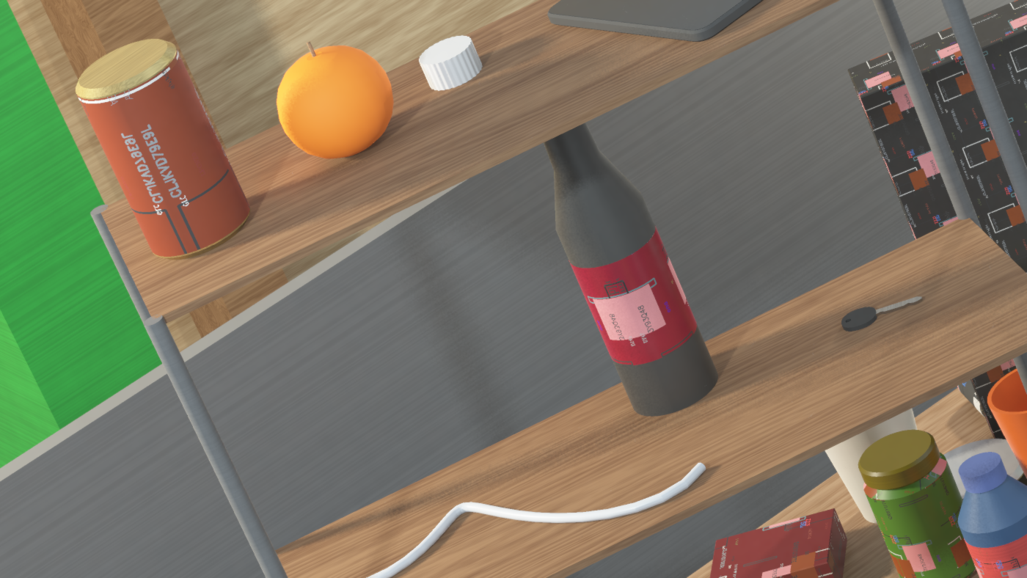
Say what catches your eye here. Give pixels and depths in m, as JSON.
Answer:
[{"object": "jar", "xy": [916, 505], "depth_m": 3.136}, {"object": "can", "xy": [163, 149], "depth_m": 2.719}]

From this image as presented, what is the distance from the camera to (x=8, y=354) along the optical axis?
166.83 inches

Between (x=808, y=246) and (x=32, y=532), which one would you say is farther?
(x=808, y=246)

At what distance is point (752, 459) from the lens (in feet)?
9.33

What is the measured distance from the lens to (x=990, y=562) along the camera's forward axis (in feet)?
10.01

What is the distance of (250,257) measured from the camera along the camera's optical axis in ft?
8.92

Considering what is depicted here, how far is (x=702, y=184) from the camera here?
361.8 cm

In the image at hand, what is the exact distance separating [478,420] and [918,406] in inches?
16.64

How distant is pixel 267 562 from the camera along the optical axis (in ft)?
9.05

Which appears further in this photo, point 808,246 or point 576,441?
point 808,246

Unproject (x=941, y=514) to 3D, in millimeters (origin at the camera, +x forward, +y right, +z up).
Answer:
(3144, 297, -156)

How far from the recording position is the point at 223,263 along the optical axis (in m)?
2.73

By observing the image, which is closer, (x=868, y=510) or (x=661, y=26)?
(x=661, y=26)

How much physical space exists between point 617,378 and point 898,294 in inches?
26.44

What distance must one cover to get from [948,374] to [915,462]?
0.29 metres

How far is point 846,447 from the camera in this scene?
324.9 centimetres

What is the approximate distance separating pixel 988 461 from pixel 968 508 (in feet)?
0.11

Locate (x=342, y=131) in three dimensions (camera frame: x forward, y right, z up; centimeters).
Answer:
(276.3, -10.4, 9.6)
